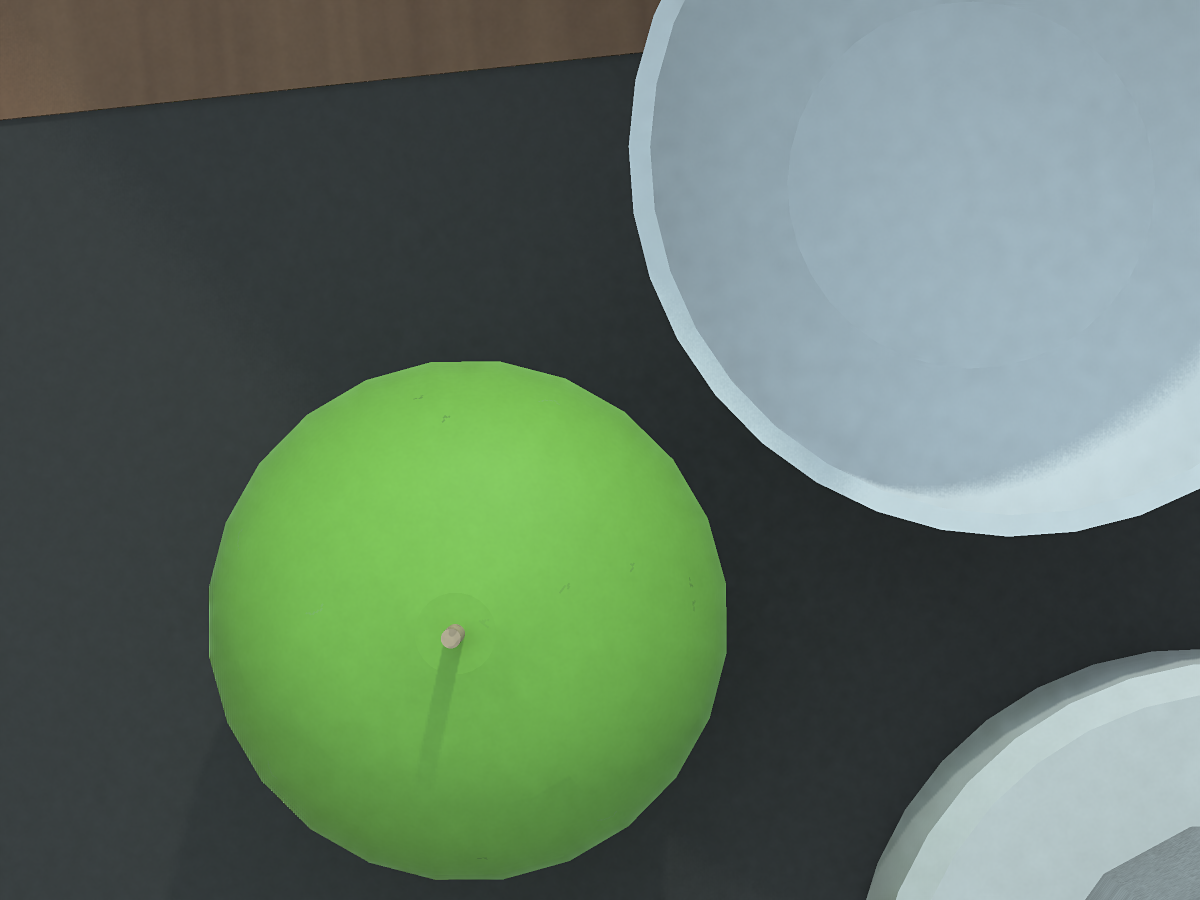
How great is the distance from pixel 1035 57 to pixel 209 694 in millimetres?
163

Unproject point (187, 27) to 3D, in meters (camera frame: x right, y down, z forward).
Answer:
(-0.065, -0.067, 0.394)

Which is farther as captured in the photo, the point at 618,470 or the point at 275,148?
the point at 275,148

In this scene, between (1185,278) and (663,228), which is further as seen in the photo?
(1185,278)

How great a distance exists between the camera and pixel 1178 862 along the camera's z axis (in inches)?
13.52

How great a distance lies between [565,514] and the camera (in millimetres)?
330

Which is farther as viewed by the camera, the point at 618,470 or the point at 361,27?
the point at 361,27

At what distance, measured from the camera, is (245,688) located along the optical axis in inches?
13.32

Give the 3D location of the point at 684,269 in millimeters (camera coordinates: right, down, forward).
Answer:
(12, -26, 362)

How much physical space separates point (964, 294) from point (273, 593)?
12.3cm

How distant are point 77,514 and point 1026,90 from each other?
0.535 ft

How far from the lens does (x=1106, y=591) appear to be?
1.291ft

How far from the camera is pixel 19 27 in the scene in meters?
0.394

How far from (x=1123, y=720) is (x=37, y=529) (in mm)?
170

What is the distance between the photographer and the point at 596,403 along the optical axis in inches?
13.82

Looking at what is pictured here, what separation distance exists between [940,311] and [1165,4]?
57 millimetres

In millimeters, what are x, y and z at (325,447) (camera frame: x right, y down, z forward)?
(-37, 0, 339)

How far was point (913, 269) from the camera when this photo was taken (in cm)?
38.9

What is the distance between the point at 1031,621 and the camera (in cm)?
39.4

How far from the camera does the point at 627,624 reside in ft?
1.086
